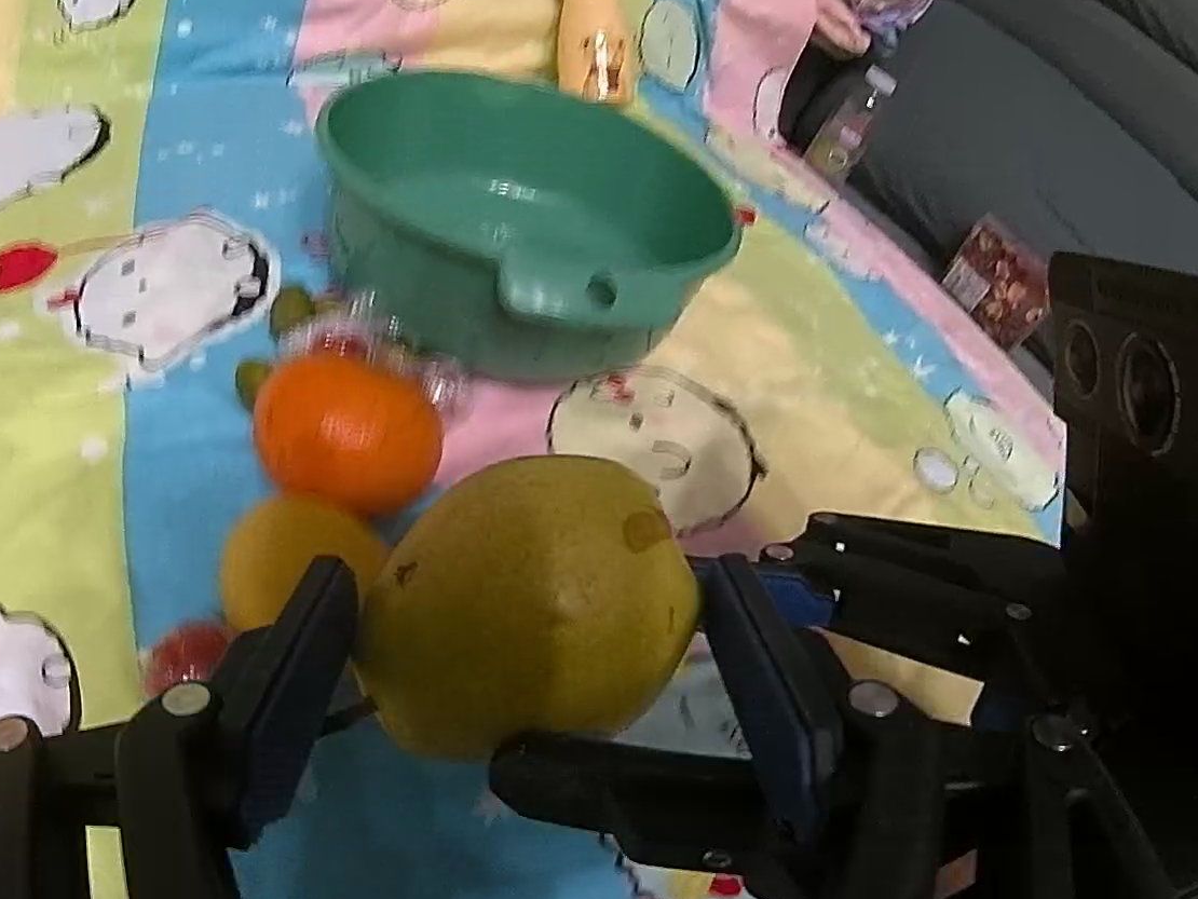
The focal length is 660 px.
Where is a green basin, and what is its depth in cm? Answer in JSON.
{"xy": [448, 310], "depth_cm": 24.6}
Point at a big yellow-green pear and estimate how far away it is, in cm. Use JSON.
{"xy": [525, 557], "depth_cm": 10.5}
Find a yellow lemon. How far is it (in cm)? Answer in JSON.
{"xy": [277, 568], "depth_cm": 16.0}
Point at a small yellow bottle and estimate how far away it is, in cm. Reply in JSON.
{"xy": [594, 39], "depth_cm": 52.7}
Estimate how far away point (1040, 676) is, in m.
0.094
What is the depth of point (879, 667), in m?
0.237
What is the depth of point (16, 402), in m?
0.207
